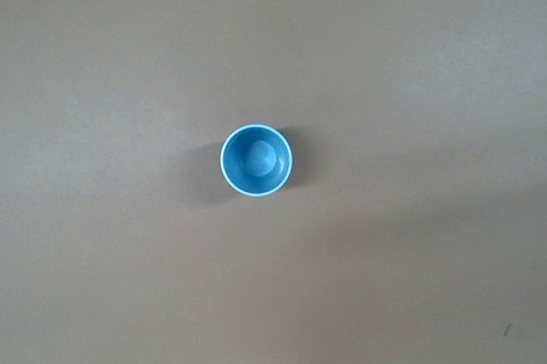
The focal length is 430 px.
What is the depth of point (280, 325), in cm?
62.3
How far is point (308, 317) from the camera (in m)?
0.621
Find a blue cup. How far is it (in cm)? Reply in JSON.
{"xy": [257, 159], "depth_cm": 56.2}
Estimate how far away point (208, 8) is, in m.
0.536
